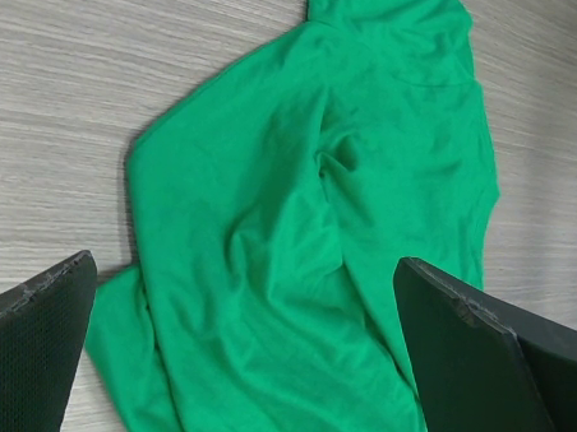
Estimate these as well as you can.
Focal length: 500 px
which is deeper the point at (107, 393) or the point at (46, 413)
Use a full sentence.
Comparing the point at (107, 393) with the point at (46, 413), the object at greater depth is the point at (107, 393).
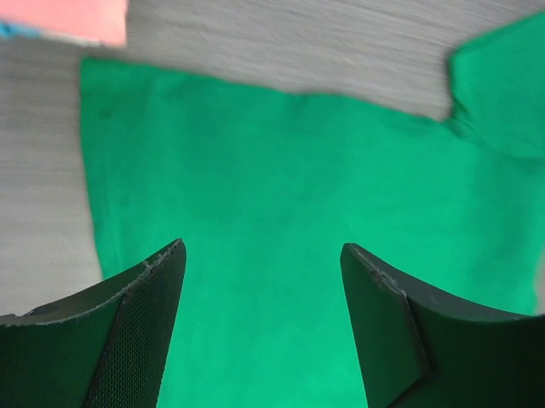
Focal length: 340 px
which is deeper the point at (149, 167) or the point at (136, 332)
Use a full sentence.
Comparing the point at (149, 167) with the point at (136, 332), the object at greater depth is the point at (149, 167).
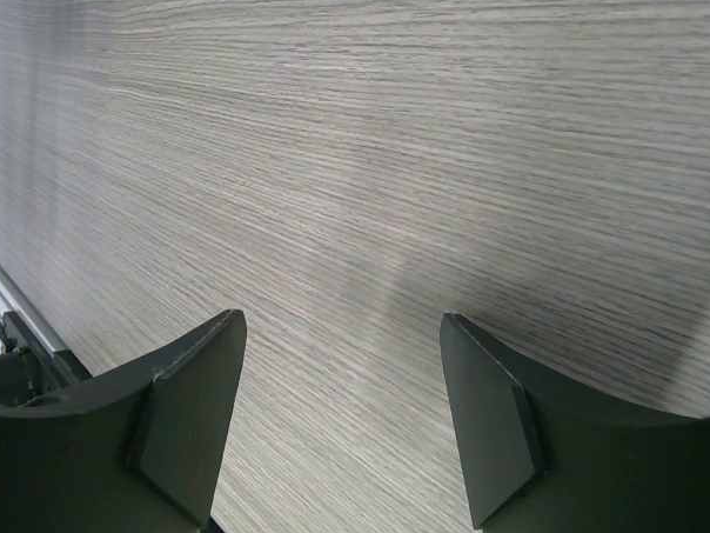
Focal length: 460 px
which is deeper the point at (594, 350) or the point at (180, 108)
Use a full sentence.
Comparing the point at (594, 350) with the point at (180, 108), the object at greater depth is the point at (180, 108).
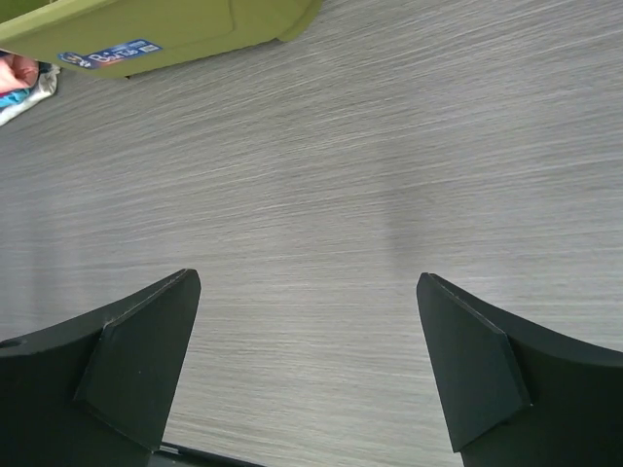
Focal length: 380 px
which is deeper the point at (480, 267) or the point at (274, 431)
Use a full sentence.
Comparing the point at (480, 267) with the point at (274, 431), the object at greater depth is the point at (274, 431).
